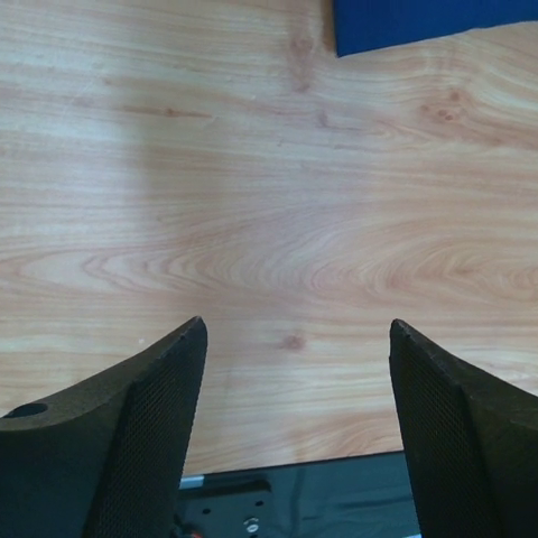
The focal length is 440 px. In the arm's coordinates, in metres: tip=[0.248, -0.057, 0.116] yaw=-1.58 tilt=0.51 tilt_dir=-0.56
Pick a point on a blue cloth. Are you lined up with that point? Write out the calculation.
Blue cloth: at (368, 25)
Spot straight below the gripper: (244, 229)
Offset right in the image ~ 0.062 m
Offset up in the image ~ 0.101 m
Image right, in the arm's axes = (cos(yaw), sin(yaw)) = (cos(-1.58), sin(-1.58)) = (-0.009, -1.000)
Image up, in the arm's axes = (-sin(yaw), cos(yaw)) = (1.000, -0.009)
Move = offset right * image right + offset up * image up = 0.062 * (-0.009, -1.000) + 0.101 * (1.000, -0.009) = (0.100, -0.063) m
Goal = tip + move = (0.248, -0.057) + (0.100, -0.063) = (0.348, -0.120) m
Length of the move = sqrt(0.100**2 + (-0.063)**2) = 0.118 m
Lined up (within 0.02 m)? 0.118 >= 0.02, so no
